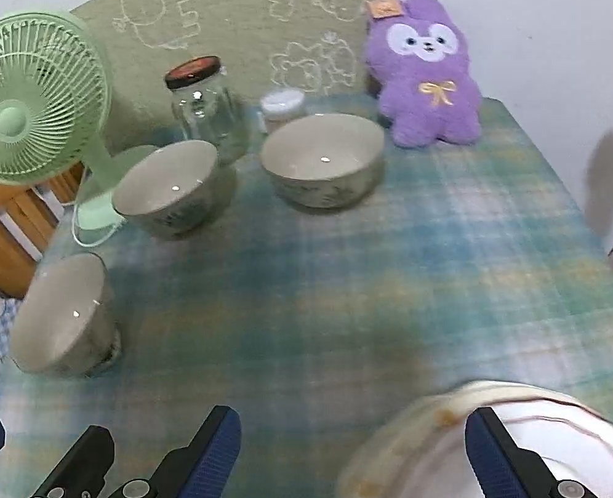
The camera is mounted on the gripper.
Prompt: What is the depth value of point (135, 418)? [mm]
Response: 276 mm

Prompt: What is the depth value of point (550, 212)? [mm]
Response: 349 mm

Prompt: What is the depth value of point (168, 132)? [mm]
Response: 583 mm

Prompt: What is the depth value of point (554, 144)? [mm]
Response: 596 mm

Prompt: What is the depth value of point (82, 412)? [mm]
Response: 287 mm

Prompt: What is the depth value of point (376, 133)? [mm]
Response: 366 mm

